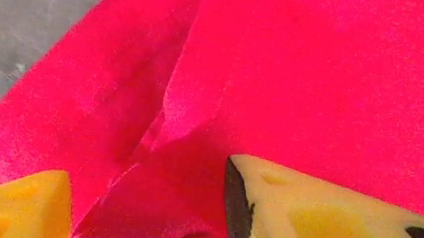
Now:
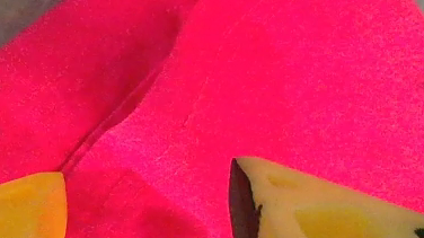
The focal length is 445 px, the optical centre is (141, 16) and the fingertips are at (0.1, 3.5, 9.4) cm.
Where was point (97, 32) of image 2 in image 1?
[139, 20]
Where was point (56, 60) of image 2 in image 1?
[105, 50]
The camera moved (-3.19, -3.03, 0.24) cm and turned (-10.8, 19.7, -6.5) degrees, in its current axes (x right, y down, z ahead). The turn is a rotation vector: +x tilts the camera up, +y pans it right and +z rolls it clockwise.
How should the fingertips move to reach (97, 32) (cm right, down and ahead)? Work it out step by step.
Match in image 1: (139, 20)
Lens distortion: small
Without the rotation = (139, 20) rotated by (10.8, -19.7, 6.5) degrees = (-18, -77)
Shift in x = -18 - 97 = -115 px
Pixels from centre = -18 - 141 = -159 px
Depth = (focal length · move right - pixels from centre · move ahead) / shift = (445 · (-3.19) - (-159) · 0.24) / (-115) = (-1419.55 - (-38.16)) / (-115) = -1381.39 / (-115) = 12.0 cm
Right of the camera = (x - centre x) · depth / focal length = (97 - 141) · 12.0 / 445 = -1.2 cm
Down from the camera = (y - centre y) · depth / focal length = (32 - 16) · 12.0 / 445 = 0.4 cm
From the fingertips = (right, down, depth) - fingertips = (-1.2, 0.4, 12.0) - (0.1, 3.5, 9.4) = (-1.3, -3.1, 2.6) cm
Between the fingers? no
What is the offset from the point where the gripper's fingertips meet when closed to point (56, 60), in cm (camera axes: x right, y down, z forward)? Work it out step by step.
Match in image 1: (105, 50)
Lens distortion: small
Without the rotation = (105, 50) rotated by (10.8, -19.7, 6.5) degrees = (-60, -50)
Shift in x = -60 - 56 = -116 px
Pixels from centre = -60 - 141 = -201 px
Depth = (focal length · move right - pixels from centre · move ahead) / shift = (445 · (-3.19) - (-201) · 0.24) / (-116) = (-1419.55 - (-48.24)) / (-116) = -1371.31 / (-116) = 11.8 cm
Right of the camera = (x - centre x) · depth / focal length = (56 - 141) · 11.8 / 445 = -2.3 cm
Down from the camera = (y - centre y) · depth / focal length = (60 - 16) · 11.8 / 445 = 1.2 cm
From the fingertips = (right, down, depth) - fingertips = (-2.3, 1.2, 11.8) - (0.1, 3.5, 9.4) = (-2.4, -2.3, 2.4) cm
Between the fingers? no
